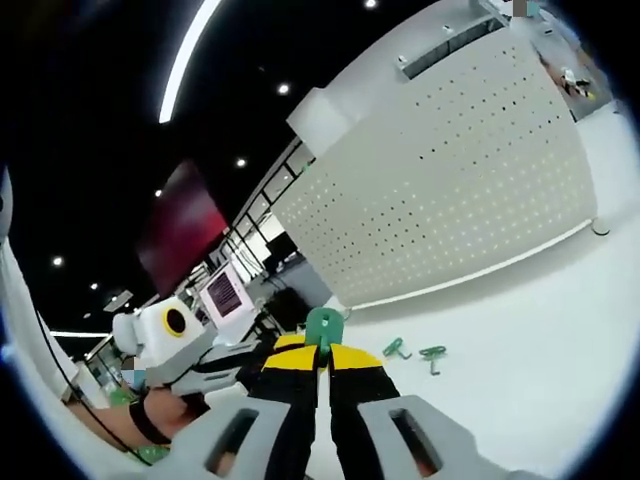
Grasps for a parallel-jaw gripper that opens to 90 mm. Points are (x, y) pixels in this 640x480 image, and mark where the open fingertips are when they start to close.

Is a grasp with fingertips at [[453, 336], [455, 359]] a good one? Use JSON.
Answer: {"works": false, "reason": "misses"}

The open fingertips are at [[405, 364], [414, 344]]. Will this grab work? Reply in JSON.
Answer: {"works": false, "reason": "misses"}

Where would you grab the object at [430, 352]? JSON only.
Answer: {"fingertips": [[433, 365], [434, 342]]}

